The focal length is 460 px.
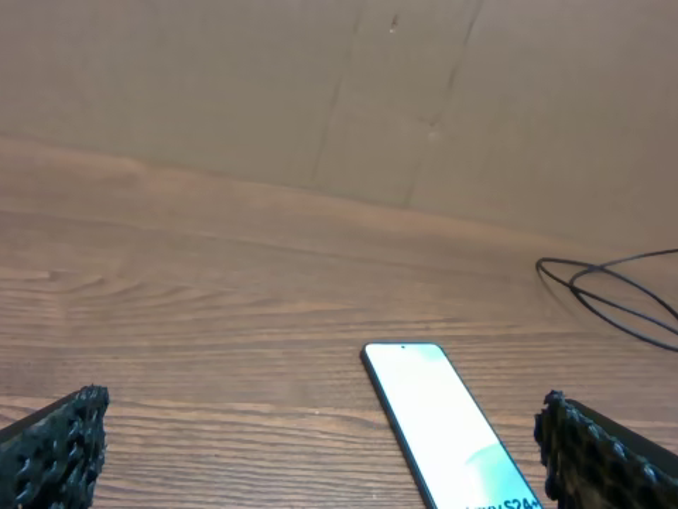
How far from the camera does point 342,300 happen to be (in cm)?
43.1

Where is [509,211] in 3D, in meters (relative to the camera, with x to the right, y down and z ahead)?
(0.266, -0.067, 0.724)

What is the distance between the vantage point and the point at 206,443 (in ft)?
0.880

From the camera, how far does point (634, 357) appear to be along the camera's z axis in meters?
0.494

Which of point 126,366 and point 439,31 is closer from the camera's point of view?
point 126,366

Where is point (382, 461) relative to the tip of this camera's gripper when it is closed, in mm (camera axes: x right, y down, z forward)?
(30, 98, 196)

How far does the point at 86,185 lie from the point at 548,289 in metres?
0.550

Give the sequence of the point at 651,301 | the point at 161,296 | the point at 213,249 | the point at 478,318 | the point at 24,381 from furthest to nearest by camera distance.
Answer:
the point at 651,301 > the point at 478,318 > the point at 213,249 > the point at 161,296 > the point at 24,381

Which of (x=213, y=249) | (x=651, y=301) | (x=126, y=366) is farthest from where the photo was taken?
(x=651, y=301)

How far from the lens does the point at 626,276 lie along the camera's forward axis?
2.278 ft

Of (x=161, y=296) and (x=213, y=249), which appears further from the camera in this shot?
(x=213, y=249)

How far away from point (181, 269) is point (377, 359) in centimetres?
18.8

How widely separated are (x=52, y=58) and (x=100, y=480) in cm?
45.6

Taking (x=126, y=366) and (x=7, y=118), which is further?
(x=7, y=118)

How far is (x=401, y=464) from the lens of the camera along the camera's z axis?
0.295 metres

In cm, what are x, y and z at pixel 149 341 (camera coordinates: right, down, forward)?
(-13.5, 6.2, 32.1)

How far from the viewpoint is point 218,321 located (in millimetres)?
358

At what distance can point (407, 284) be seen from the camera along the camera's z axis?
49.0 centimetres

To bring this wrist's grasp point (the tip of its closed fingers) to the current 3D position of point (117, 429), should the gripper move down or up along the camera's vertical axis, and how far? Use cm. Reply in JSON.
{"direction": "down", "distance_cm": 6.6}

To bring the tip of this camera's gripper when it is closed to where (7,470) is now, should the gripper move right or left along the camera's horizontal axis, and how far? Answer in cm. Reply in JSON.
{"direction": "left", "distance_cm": 4.6}

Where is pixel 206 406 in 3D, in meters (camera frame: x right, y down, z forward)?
(-0.084, 0.097, 0.289)

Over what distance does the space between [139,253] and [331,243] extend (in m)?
0.206

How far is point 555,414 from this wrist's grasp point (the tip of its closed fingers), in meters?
0.049

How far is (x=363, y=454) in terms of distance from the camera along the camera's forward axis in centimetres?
29.3

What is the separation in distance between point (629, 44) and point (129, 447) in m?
0.738

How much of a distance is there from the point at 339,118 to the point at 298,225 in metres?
0.159

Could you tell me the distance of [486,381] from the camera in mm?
390
